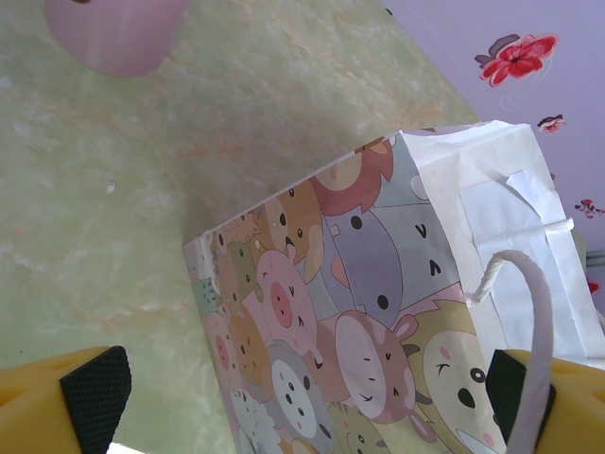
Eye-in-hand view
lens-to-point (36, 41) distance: 12.5 inches
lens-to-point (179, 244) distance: 13.8 inches
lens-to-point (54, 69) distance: 12.6 inches
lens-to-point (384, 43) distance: 23.9 inches
